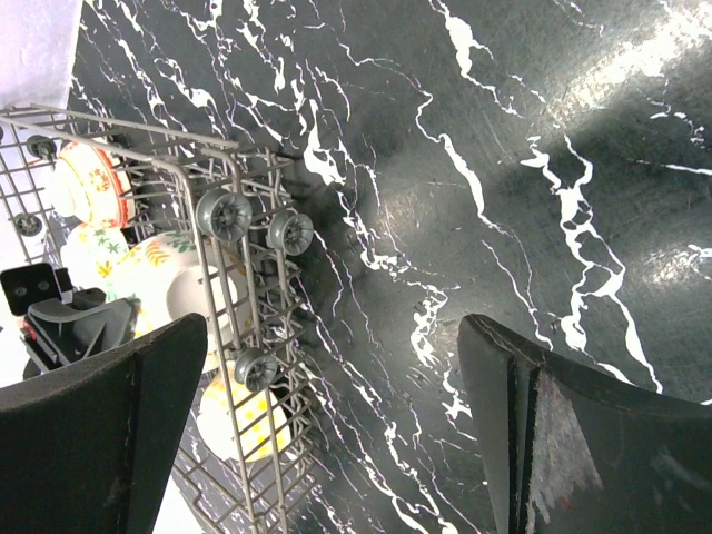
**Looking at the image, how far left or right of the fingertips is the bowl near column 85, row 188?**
left 279 millimetres

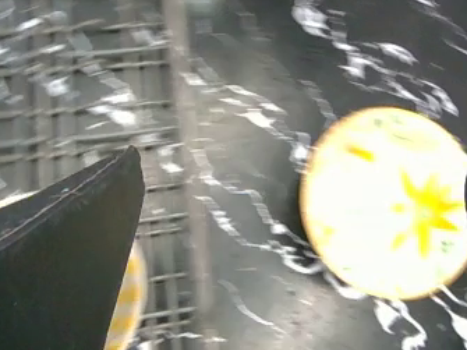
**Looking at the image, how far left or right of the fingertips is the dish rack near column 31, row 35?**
left 189 millimetres

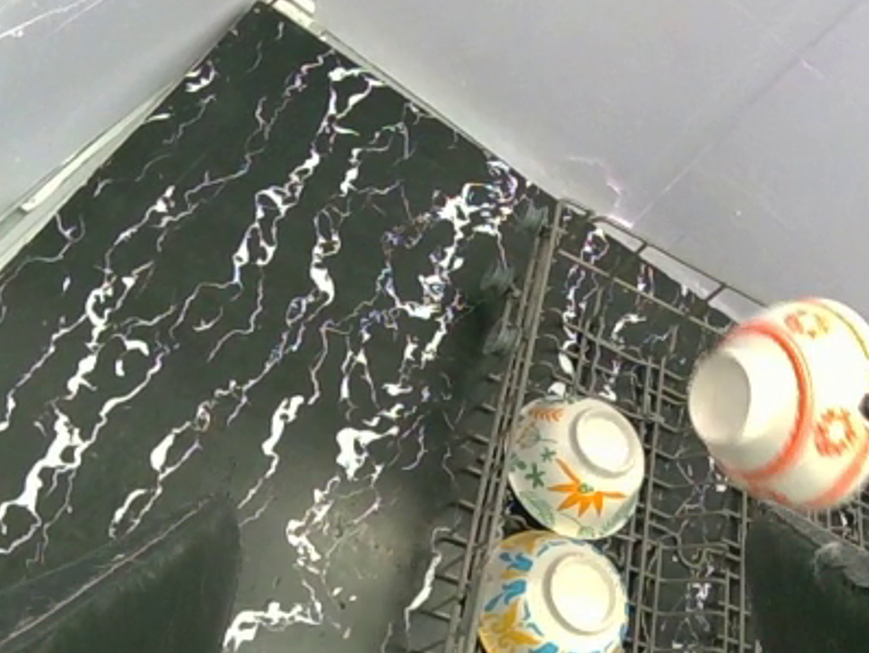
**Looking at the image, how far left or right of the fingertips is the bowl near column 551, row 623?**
right 35 millimetres

